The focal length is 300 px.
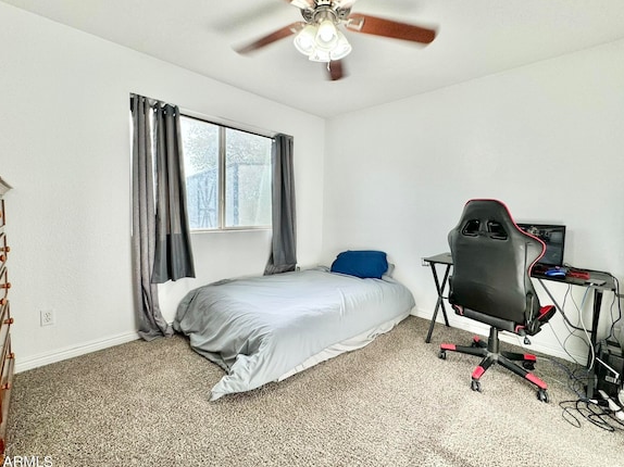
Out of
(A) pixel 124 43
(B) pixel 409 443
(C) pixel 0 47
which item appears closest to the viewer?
(B) pixel 409 443

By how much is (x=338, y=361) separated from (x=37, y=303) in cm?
214

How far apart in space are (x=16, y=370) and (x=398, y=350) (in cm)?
268

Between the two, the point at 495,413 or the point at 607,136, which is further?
the point at 607,136

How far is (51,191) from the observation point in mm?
2092

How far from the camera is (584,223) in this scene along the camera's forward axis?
7.45 feet

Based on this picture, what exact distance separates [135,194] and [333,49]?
1.85 meters

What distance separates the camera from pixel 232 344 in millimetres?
2108

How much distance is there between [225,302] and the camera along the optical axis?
8.05ft

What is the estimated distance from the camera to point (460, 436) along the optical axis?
1559 mm

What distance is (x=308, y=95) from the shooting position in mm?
3228

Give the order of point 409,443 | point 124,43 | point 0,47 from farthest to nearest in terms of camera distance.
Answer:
point 124,43, point 0,47, point 409,443

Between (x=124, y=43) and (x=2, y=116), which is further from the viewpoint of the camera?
(x=124, y=43)

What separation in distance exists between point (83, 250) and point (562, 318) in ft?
12.1

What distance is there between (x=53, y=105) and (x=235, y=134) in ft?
4.89

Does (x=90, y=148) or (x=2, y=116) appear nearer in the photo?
(x=2, y=116)

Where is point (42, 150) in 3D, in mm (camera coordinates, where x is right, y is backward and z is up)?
(-1827, -2040, 567)

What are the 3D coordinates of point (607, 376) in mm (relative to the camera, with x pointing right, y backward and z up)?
(1800, -1875, -869)

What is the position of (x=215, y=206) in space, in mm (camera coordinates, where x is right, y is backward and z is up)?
(-983, -3087, 276)

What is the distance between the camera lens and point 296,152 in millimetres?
3743

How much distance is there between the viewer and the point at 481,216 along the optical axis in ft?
6.27

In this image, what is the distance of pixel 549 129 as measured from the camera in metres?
2.38

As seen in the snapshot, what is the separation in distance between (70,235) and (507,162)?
11.5 feet
